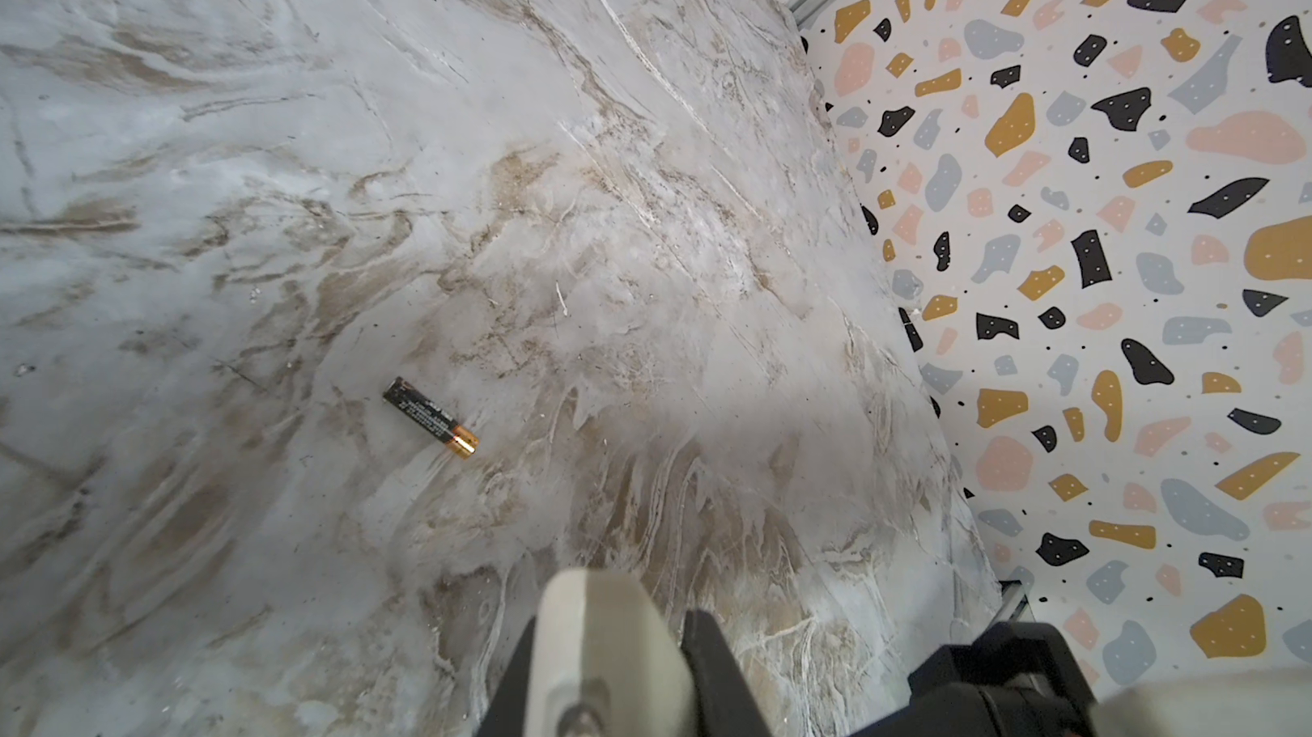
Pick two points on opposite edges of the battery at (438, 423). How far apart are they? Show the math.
Real span ≈ 4.3 cm
Opposite edges: (390, 386), (474, 451)
Span in the image = √((474 - 390)² + (451 - 386)²) = 106 px
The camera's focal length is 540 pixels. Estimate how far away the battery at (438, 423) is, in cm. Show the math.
Depth = focal length × real span / span in the image = 540 × 4.3 / 106 = 21.9 cm
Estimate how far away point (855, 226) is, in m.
0.628
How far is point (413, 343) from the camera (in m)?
0.240
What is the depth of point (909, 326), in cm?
68.6
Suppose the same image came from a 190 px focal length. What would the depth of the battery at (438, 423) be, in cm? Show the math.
Depth = focal length × real span / span in the image = 190 × 4.3 / 106 = 7.7 cm
